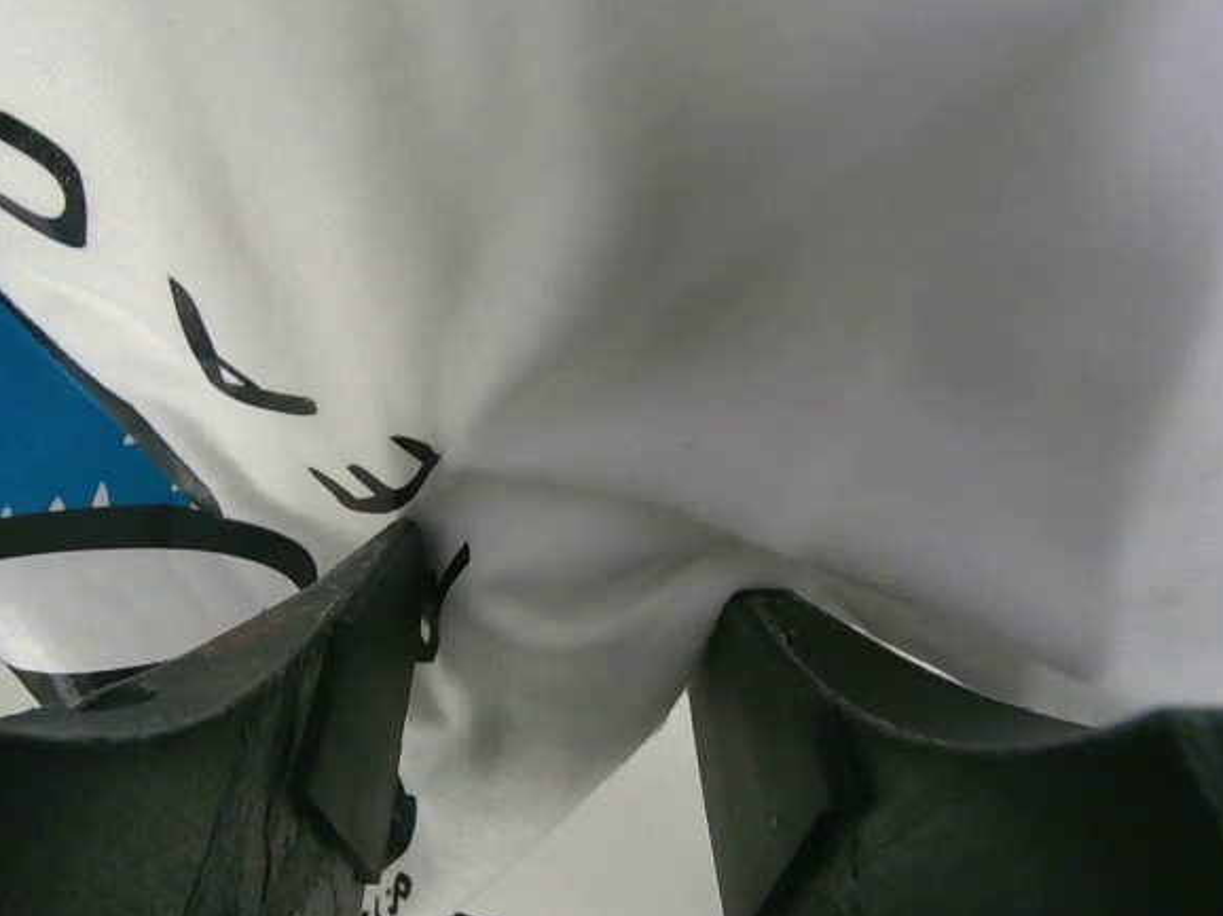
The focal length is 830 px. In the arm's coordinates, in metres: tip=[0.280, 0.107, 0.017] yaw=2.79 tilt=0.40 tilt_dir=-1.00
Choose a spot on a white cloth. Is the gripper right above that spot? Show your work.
White cloth: at (595, 333)
Going straight down, the gripper lands at: (552, 536)
Gap right in the image ≈ 0.009 m
Gap up in the image ≈ 0.048 m
Image right, in the arm's axes = (cos(yaw), sin(yaw)) = (cos(2.79), sin(2.79)) = (-0.939, 0.344)
Image up, in the arm's axes = (-sin(yaw), cos(yaw)) = (-0.344, -0.939)
Move = gap right × image right + gap up × image up = 0.009 × (-0.939, 0.344) + 0.048 × (-0.344, -0.939) = (-0.025, -0.042) m
New position = tip + move = (0.280, 0.107) + (-0.025, -0.042) = (0.255, 0.065) m
Distance to move = √((-0.025)² + (-0.042)²) = 0.049 m
Lined up (within 0.02 m)? 0.049 ≥ 0.02, so no
